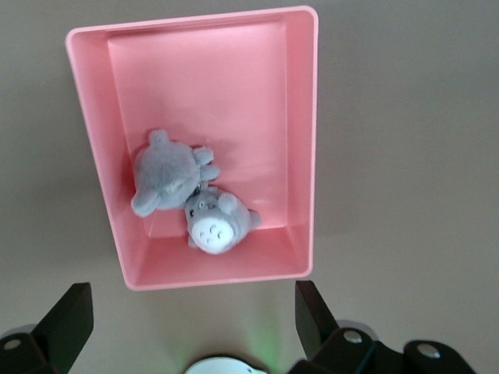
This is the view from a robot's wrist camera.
which way from the jaws is the pink bin at [227, 81] in the image, right or left?

Right.

what move in the camera's directions, left/right, up/down and forward/back, gets the pink bin at [227, 81] to where the grey plush toy at [219, 220] is? Answer in m.

Left: 0.010 m; down: 0.178 m; forward: 0.001 m.

